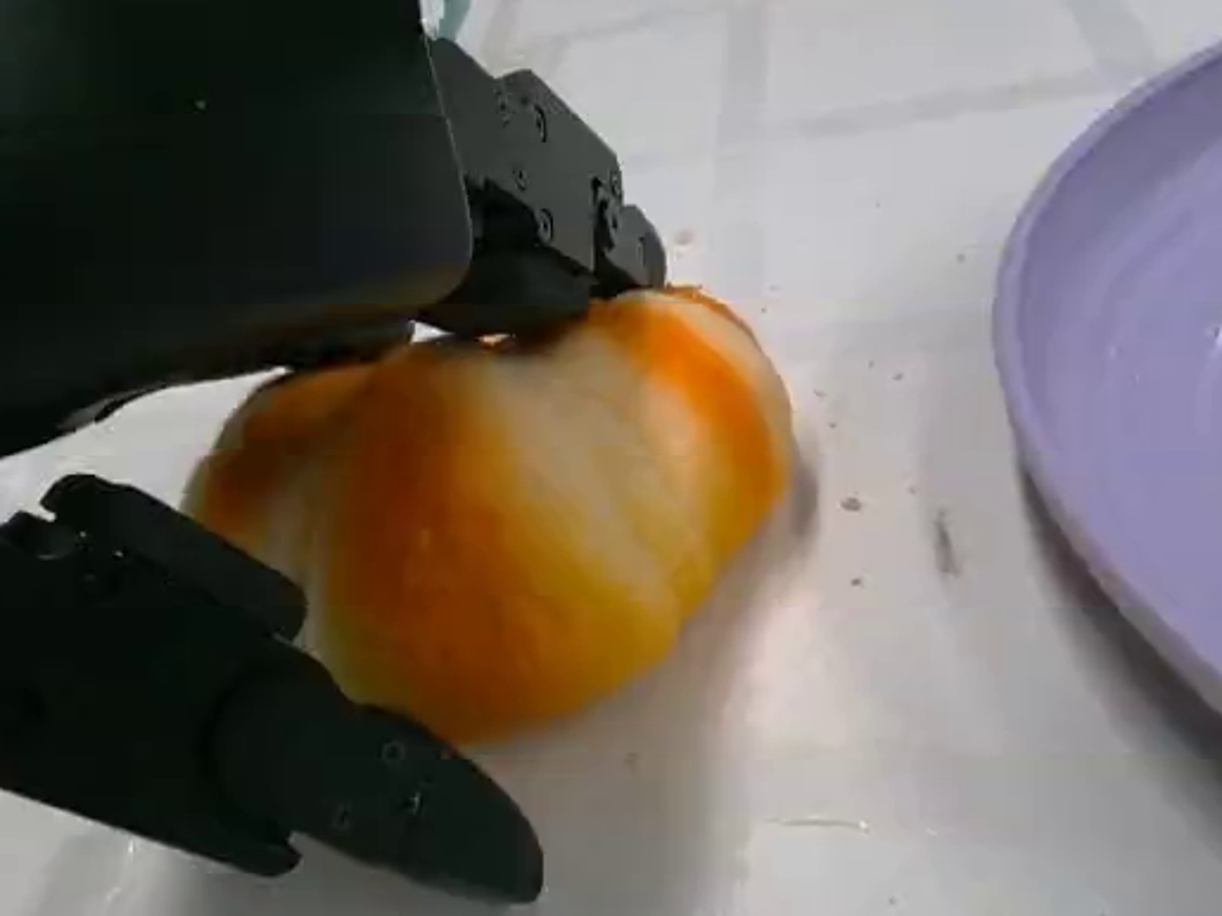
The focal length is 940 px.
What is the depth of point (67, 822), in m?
0.168
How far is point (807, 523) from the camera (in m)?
0.164
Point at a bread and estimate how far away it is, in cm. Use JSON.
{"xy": [523, 520], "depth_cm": 13.1}
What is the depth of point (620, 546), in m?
0.137
